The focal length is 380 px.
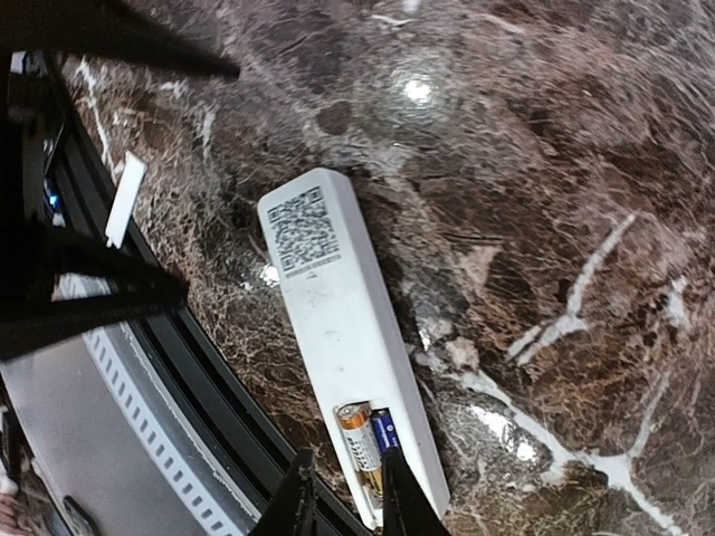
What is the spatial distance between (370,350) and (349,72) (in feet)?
0.380

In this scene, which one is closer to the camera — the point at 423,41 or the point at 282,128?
the point at 423,41

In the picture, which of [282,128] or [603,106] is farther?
[282,128]

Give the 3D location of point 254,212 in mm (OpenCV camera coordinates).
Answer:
(-44, -27, 177)

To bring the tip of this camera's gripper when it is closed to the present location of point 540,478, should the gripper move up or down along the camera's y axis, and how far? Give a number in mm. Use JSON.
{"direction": "down", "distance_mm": 33}

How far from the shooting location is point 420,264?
0.144 meters

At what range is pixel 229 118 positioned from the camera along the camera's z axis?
0.182 meters

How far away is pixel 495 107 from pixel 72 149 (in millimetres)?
334

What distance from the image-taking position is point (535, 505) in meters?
0.126

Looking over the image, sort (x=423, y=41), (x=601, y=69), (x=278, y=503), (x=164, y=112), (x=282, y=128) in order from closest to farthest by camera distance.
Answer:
(x=278, y=503), (x=601, y=69), (x=423, y=41), (x=282, y=128), (x=164, y=112)

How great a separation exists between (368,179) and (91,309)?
11.5cm

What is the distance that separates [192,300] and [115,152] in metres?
0.134

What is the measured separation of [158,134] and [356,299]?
171mm

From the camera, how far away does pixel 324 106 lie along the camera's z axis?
15.7 cm

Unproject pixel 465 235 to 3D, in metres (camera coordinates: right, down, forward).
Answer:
(0.043, -0.012, 0.136)

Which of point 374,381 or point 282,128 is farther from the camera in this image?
point 282,128

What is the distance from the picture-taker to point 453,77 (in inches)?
5.22

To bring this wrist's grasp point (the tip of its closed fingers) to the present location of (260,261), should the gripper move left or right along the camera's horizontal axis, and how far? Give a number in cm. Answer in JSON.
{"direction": "left", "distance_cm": 4.1}

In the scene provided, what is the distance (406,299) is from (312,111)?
92mm

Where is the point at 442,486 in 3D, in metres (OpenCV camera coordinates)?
(0.039, 0.087, 0.134)

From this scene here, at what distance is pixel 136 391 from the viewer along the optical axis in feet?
0.754

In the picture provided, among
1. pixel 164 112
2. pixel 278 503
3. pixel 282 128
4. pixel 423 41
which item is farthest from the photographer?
pixel 164 112

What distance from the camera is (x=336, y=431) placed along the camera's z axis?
0.462 feet

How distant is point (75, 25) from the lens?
5.8 centimetres

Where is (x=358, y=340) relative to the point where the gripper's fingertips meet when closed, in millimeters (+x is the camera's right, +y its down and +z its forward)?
(3, -27, 41)

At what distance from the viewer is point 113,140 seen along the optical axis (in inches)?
9.21

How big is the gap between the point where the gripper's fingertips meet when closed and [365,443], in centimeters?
4.1
